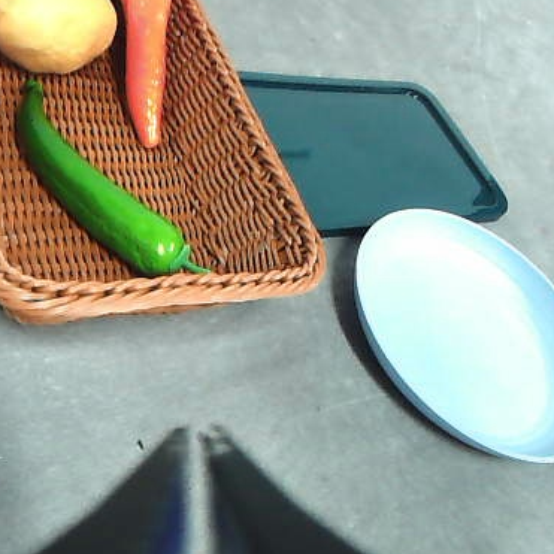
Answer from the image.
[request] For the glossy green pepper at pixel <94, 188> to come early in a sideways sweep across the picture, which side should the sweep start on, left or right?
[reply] left
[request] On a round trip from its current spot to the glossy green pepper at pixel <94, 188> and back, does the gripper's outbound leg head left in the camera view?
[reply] yes
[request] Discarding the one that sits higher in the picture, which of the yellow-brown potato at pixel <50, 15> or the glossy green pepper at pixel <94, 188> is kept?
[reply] the glossy green pepper
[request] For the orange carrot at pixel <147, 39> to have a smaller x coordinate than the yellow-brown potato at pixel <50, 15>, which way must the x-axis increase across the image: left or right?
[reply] left
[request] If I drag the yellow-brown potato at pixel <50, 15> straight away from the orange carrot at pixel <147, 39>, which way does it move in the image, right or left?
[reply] left
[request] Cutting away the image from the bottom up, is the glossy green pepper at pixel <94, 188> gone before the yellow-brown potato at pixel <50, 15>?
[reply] yes
